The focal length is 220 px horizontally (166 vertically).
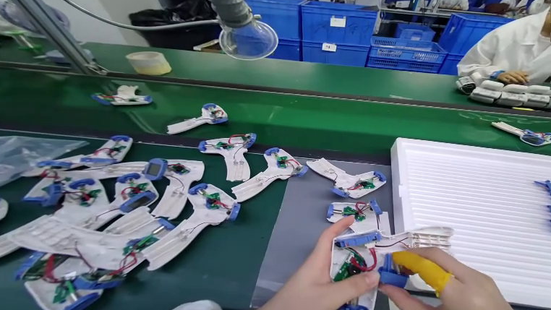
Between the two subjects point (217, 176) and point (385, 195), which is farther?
point (217, 176)

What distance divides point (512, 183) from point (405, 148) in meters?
0.226

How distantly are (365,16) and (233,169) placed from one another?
5.846 ft

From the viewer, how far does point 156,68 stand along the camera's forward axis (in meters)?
0.856

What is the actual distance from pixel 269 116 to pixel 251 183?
2.108 ft

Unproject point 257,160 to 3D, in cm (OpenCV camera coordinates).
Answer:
(-3.6, 1.4, 52.8)

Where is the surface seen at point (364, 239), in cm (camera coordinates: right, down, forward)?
(8.8, 11.1, 21.4)

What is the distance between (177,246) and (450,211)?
0.419 m

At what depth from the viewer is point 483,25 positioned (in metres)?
1.186

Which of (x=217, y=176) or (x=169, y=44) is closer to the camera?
(x=217, y=176)

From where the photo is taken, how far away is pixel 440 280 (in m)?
0.156

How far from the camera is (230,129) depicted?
639mm

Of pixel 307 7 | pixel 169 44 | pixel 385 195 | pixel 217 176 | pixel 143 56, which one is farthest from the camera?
pixel 169 44

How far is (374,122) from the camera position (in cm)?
99.2

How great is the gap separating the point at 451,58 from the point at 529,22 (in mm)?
911

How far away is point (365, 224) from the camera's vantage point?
34.7 centimetres

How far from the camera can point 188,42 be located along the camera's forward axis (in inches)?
80.50

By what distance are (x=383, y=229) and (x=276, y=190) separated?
20.4cm

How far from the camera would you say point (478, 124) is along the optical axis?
101.4 cm

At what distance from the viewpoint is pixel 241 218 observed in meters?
0.403

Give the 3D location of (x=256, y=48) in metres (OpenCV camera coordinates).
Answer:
(-0.056, -0.441, 0.709)

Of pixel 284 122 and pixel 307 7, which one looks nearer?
pixel 284 122

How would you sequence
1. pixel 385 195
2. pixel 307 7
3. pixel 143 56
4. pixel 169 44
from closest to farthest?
pixel 385 195
pixel 143 56
pixel 307 7
pixel 169 44
